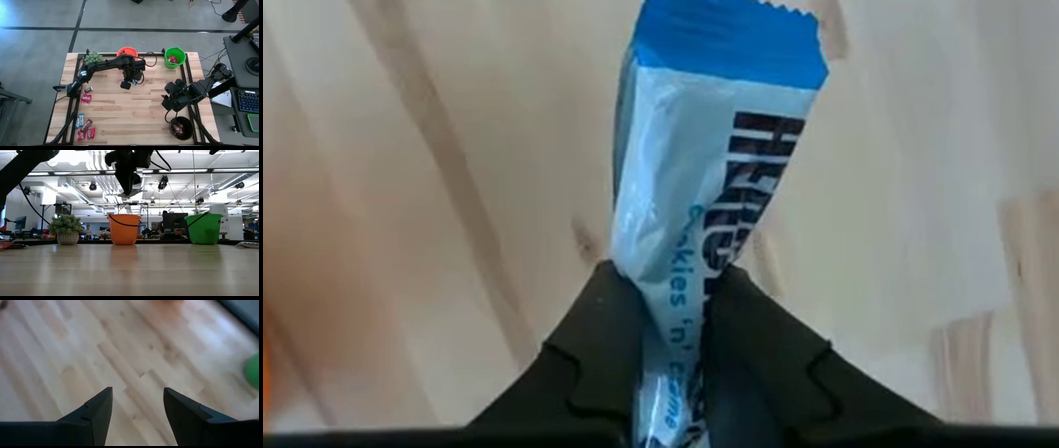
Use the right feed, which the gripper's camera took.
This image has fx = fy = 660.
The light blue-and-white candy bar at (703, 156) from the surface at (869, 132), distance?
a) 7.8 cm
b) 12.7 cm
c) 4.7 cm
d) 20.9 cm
d
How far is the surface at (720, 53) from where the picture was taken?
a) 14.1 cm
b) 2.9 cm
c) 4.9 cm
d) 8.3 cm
d
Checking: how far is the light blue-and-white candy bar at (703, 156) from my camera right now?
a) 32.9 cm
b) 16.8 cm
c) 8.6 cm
c
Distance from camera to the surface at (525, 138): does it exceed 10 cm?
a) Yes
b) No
a
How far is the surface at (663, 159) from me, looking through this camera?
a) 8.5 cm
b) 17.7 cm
a
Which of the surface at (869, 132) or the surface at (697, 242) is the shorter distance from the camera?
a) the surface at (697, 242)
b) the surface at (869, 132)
a
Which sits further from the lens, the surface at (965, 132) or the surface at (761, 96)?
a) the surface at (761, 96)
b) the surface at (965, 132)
b
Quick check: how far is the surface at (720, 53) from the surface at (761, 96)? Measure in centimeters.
0.8 cm.
